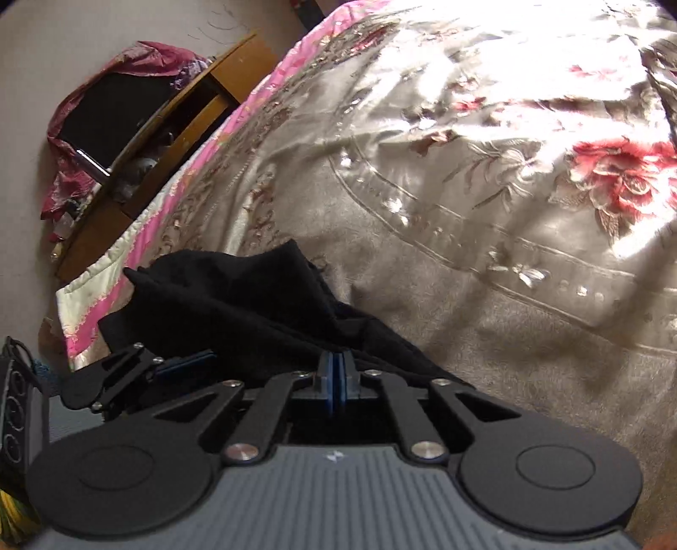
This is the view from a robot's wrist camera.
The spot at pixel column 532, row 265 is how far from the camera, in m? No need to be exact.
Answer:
0.15
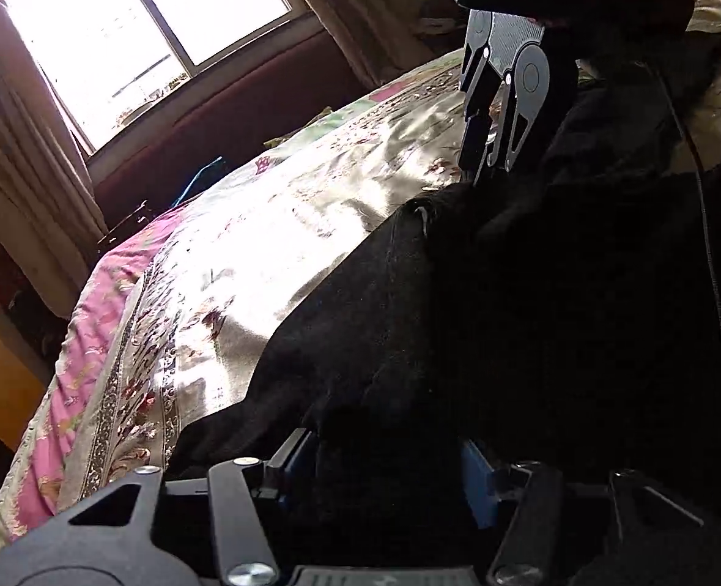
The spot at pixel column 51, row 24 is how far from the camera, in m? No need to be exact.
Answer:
1.76
